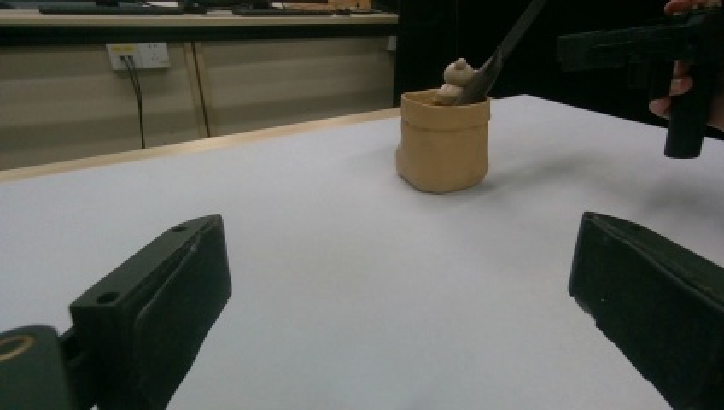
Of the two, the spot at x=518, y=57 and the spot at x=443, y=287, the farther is the spot at x=518, y=57.
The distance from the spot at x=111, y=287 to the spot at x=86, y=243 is 24.3 centimeters.
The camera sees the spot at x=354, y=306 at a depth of 20.9 centimeters.
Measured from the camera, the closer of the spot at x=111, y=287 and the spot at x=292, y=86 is the spot at x=111, y=287.
